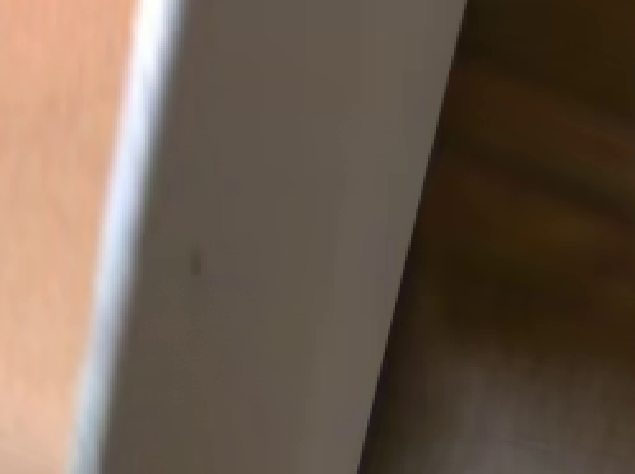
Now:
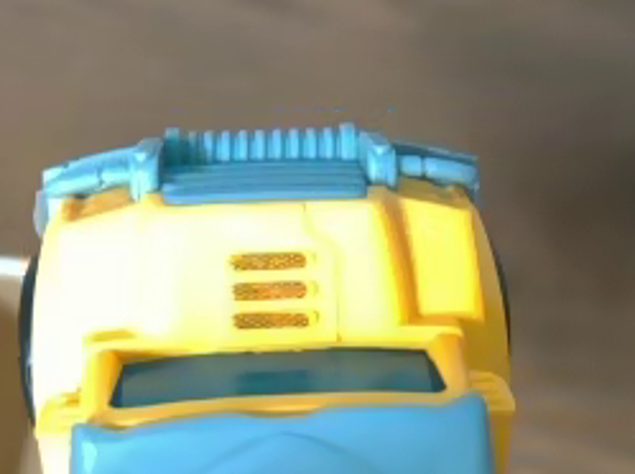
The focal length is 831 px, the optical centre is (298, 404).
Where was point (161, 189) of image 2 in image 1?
moved
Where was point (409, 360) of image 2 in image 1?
moved
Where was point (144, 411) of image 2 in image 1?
moved
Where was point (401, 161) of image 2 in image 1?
moved
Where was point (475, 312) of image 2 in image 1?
moved
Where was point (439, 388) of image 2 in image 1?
moved
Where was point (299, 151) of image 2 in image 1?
out of view
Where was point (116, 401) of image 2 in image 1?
moved
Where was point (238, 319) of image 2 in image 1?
out of view
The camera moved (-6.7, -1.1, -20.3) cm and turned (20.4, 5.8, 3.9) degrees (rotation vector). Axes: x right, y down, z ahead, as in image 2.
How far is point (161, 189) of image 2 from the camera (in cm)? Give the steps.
Match in image 1: it moved, so can't triangulate
Depth: about 9.1 cm
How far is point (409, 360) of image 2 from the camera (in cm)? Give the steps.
Match in image 1: it moved, so can't triangulate
Depth: about 8.5 cm
